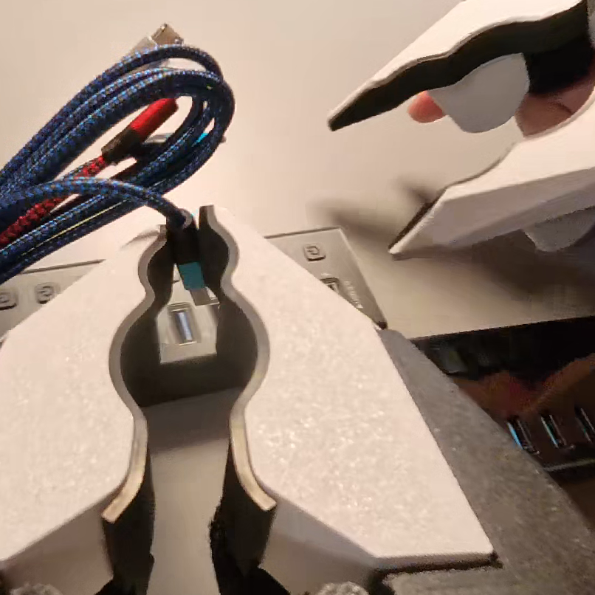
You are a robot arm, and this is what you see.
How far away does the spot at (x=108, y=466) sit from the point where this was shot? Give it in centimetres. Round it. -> 7
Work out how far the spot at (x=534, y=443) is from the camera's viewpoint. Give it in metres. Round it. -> 0.20
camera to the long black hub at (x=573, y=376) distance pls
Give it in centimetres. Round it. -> 22
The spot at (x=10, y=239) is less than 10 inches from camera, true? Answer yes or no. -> yes
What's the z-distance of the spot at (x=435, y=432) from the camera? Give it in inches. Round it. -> 3
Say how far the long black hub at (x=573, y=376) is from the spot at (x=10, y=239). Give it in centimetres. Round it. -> 19
